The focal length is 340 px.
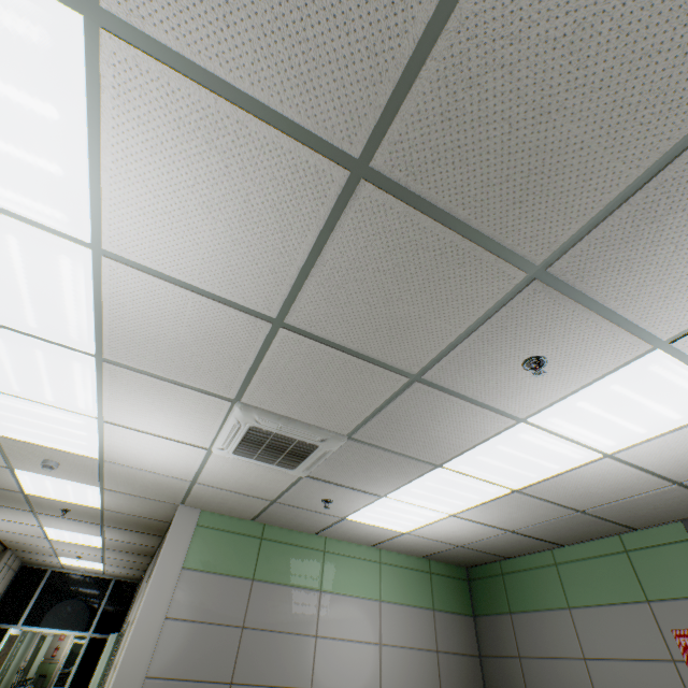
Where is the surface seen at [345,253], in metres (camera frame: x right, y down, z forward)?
(0.01, -0.45, 1.69)

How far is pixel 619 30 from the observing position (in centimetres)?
106

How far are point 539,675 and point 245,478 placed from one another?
4775mm

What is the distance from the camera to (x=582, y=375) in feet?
7.31

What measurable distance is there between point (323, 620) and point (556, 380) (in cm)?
462

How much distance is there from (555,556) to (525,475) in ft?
8.96

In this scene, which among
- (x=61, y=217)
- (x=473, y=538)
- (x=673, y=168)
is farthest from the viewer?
(x=473, y=538)

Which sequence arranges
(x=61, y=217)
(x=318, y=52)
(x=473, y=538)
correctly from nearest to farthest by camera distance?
(x=318, y=52), (x=61, y=217), (x=473, y=538)

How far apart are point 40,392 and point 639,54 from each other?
4087mm

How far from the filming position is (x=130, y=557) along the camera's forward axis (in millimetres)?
7633

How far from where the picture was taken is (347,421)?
284 cm

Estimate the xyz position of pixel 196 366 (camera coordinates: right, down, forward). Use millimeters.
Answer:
(-1046, 156, 2434)

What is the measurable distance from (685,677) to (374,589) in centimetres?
349

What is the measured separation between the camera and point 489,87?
1.18 meters

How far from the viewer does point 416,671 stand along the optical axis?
4.87m

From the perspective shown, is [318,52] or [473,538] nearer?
[318,52]

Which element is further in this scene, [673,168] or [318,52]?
[673,168]

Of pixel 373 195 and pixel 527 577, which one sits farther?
pixel 527 577

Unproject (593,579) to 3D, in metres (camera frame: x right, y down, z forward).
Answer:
(3.23, 3.05, 4.44)

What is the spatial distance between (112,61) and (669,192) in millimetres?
2167

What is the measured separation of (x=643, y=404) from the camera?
2406mm

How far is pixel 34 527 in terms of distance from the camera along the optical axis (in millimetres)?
6219

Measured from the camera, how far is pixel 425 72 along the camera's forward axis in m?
1.17
